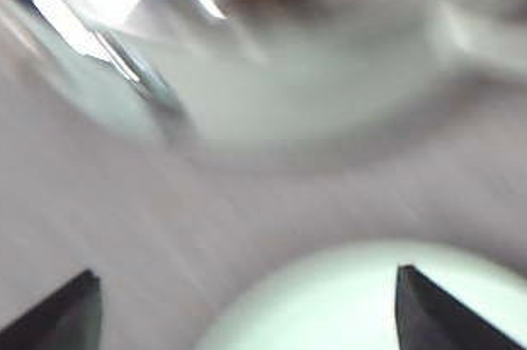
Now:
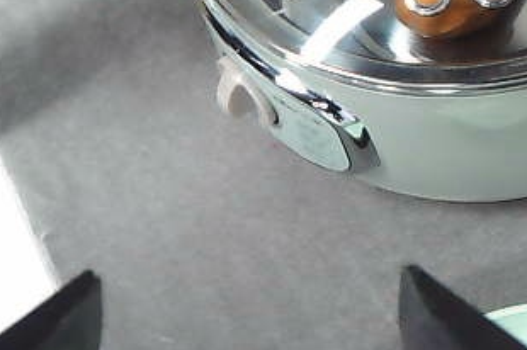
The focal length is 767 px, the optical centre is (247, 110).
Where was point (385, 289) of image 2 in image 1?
[198, 259]
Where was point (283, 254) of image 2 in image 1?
[80, 232]
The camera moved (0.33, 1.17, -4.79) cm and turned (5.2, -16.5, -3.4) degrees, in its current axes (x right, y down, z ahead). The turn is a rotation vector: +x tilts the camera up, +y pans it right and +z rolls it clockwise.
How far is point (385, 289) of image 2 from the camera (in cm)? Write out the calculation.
In image 1: (198, 259)
Lens distortion: small
Corrected for the turn = (198, 259) rotated by (-5.2, 16.5, 3.4) degrees = (412, 341)
Shift in y = 341 - 289 = 52 px
Pixels from centre = 341 - 110 = 231 px
Depth = (focal length * move down - pixels from centre * move ahead) / shift = (767 * 1.17 - 231 * (-4.79)) / 52 = (897.39 - (-1106.49)) / 52 = 2003.88 / 52 = 38.5 cm
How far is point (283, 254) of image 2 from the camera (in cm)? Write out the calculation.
In image 1: (80, 232)
Lens distortion: small
Corrected for the turn = (80, 232) rotated by (-5.2, 16.5, 3.4) degrees = (294, 298)
Shift in y = 298 - 254 = 44 px
Pixels from centre = 298 - 110 = 188 px
Depth = (focal length * move down - pixels from centre * move ahead) / shift = (767 * 1.17 - 188 * (-4.79)) / 44 = (897.39 - (-900.52)) / 44 = 1797.91 / 44 = 40.9 cm
